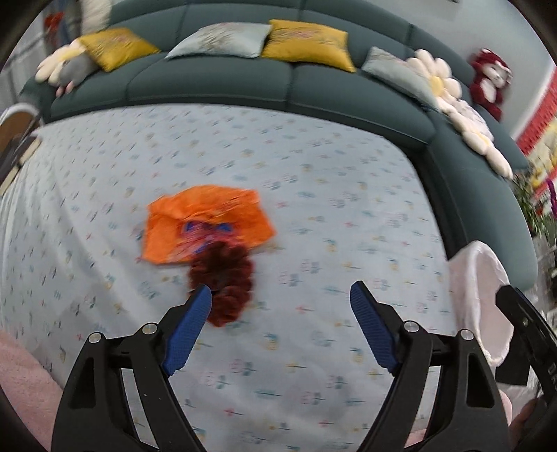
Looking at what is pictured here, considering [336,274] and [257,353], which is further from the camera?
[336,274]

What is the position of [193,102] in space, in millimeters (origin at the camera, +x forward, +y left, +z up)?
(683, 331, 482)

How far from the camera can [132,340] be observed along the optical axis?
0.061 meters

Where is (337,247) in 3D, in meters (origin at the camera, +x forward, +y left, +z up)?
(0.262, -0.073, -0.027)

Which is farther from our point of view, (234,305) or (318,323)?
(318,323)

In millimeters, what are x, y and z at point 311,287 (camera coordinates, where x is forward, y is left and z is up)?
(231, -36, -68)

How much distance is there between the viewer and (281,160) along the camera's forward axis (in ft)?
1.080

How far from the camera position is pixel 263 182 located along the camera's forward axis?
11.77 inches

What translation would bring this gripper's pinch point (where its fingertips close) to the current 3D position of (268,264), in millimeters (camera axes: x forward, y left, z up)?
(108, 12, -8)

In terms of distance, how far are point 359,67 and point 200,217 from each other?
1245 mm

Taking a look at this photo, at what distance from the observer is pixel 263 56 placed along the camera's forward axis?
2.370 feet

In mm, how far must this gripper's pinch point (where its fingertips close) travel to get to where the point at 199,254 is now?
110

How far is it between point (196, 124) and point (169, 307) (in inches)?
12.75

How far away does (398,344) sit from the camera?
6.4 cm

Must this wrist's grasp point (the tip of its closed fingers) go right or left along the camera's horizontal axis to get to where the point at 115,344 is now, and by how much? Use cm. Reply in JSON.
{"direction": "left", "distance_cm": 6.9}

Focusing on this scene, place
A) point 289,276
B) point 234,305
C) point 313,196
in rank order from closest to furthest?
point 234,305 < point 289,276 < point 313,196

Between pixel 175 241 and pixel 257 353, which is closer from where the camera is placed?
pixel 257 353

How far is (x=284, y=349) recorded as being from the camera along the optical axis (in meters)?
0.191

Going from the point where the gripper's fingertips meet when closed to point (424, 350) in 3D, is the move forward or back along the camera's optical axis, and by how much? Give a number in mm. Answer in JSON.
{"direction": "back", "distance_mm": 76}

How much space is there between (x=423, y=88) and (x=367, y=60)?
0.321 meters

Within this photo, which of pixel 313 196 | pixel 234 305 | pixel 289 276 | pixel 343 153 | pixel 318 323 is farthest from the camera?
pixel 343 153

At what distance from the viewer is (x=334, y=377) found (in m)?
0.180

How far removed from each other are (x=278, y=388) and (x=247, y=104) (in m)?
0.838

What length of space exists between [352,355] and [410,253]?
174 millimetres

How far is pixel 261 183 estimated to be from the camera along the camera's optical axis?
0.298 meters

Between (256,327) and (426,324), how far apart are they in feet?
0.752

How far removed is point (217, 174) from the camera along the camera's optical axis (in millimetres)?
294
